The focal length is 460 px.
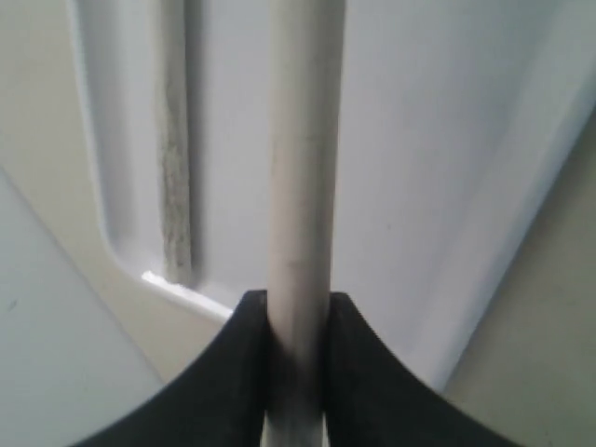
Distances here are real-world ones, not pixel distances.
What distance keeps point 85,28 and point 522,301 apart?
0.702 feet

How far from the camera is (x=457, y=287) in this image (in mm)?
189

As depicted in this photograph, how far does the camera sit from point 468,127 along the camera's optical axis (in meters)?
0.16

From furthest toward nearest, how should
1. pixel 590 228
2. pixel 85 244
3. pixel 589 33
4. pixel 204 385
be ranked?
pixel 85 244, pixel 590 228, pixel 589 33, pixel 204 385

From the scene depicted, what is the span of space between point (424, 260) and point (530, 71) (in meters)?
0.08

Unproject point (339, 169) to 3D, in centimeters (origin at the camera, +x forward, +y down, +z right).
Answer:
(18.5, -1.3, 1.7)

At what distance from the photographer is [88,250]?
0.29 m

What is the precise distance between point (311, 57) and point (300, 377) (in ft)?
0.21

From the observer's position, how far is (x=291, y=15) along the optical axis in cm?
7.5

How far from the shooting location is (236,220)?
8.77 inches

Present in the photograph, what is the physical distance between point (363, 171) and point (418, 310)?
0.229 feet

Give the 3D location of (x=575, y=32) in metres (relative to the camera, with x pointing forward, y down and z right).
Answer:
(0.131, -0.048, 0.079)

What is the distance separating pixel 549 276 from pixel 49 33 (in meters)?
0.24

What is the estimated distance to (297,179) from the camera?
3.28 inches

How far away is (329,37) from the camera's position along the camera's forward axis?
0.253ft

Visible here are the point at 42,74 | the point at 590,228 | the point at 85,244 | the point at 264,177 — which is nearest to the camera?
the point at 590,228

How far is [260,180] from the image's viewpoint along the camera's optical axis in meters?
0.20

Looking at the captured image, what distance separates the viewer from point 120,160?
0.23 metres

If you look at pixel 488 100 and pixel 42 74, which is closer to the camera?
pixel 488 100

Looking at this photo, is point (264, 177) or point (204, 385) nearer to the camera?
point (204, 385)

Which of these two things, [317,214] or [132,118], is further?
[132,118]

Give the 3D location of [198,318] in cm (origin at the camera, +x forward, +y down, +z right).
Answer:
(27.8, 7.0, -5.9)

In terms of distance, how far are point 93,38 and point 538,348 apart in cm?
22.9
